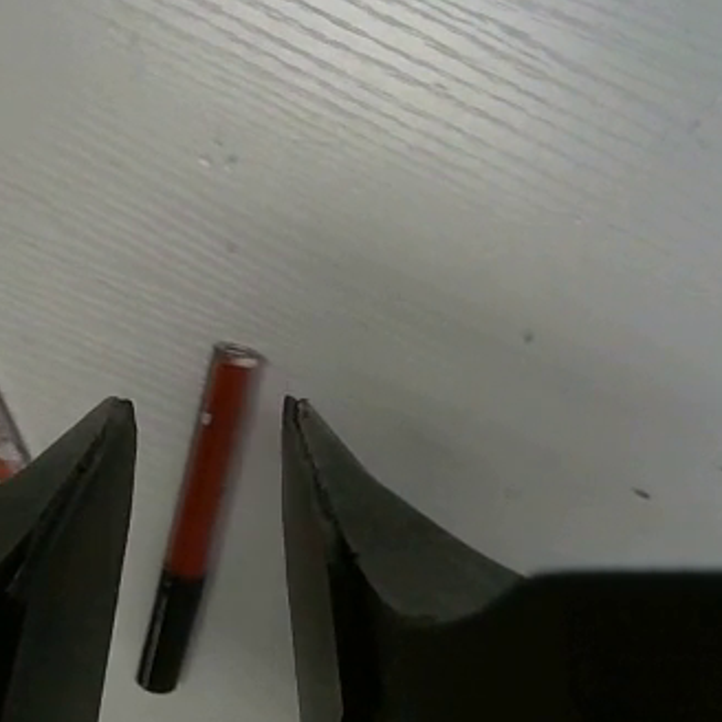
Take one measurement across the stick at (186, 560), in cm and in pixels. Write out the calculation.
Real size: about 10.5 cm
Edge pixels: (153, 693), (239, 349)
Size in pixels = sqrt((239 - 153)^2 + (693 - 349)^2) = 355 px
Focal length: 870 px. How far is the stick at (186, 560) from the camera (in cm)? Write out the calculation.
Depth = focal length * real size / size in pixels = 870 * 10.5 / 355 = 25.7 cm
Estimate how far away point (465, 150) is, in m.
0.220
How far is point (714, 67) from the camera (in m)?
0.207
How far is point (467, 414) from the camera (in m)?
0.231
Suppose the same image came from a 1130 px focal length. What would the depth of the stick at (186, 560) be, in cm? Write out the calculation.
Depth = focal length * real size / size in pixels = 1130 * 10.5 / 355 = 33.4 cm
